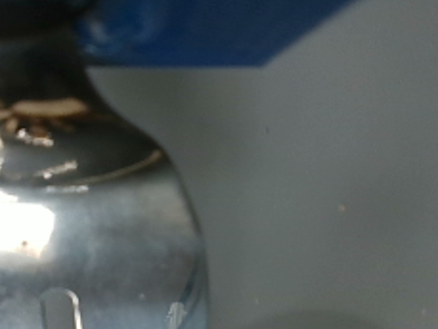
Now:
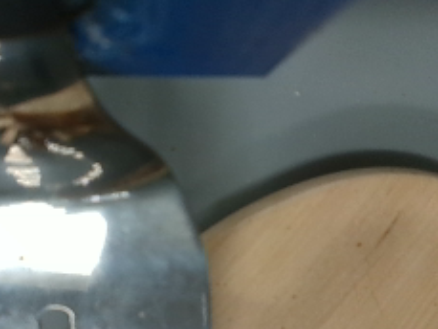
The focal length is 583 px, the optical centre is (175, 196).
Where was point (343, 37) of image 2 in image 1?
[295, 266]
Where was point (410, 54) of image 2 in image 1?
[343, 279]
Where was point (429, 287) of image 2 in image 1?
out of view
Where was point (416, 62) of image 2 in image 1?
[347, 285]
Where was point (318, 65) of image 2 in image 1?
[275, 284]
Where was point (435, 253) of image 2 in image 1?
out of view
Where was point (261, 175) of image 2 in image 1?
out of view
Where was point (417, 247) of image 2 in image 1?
out of view
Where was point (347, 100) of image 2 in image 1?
[294, 309]
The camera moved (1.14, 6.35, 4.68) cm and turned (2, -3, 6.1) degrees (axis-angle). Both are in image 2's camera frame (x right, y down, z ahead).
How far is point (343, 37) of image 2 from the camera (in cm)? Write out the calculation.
Match in image 1: (295, 266)
Lens distortion: small
Corrected for the turn = (295, 266) rotated by (-2, 3, -6.1) degrees = (336, 273)
Shift in y = 273 − 37 = 236 px
Pixels from centre = 273 − 196 = 77 px
Depth = (focal length × move down − pixels from centre × move ahead) ÷ shift = (583 × 6.35 − 77 × 4.68) ÷ 236 = (3702.05 − 360.36) ÷ 236 = 3341.69 ÷ 236 = 14.2 cm
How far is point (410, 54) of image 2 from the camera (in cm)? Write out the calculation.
Match in image 1: (343, 279)
Lens distortion: small
Corrected for the turn = (343, 279) rotated by (-2, 3, -6.1) degrees = (387, 281)
Shift in y = 281 − 54 = 227 px
Pixels from centre = 281 − 196 = 85 px
Depth = (focal length × move down − pixels from centre × move ahead) ÷ shift = (583 × 6.35 − 85 × 4.68) ÷ 227 = (3702.05 − 397.8) ÷ 227 = 3304.25 ÷ 227 = 14.6 cm
